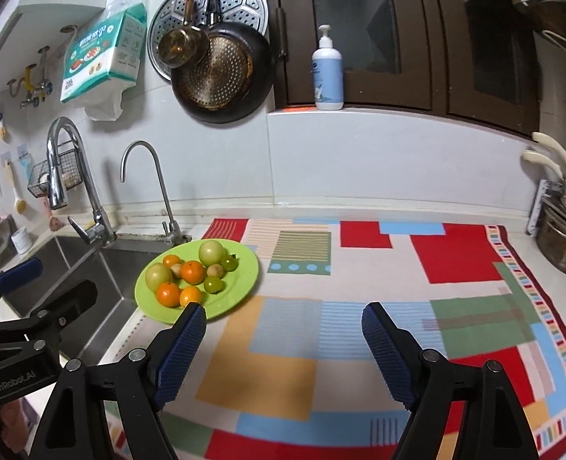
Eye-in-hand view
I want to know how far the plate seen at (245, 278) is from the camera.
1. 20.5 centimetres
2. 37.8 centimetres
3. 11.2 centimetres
2
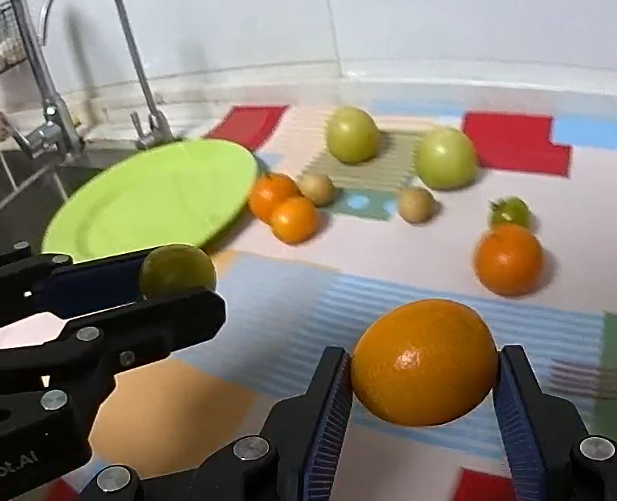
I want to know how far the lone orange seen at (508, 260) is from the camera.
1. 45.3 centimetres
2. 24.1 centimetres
2
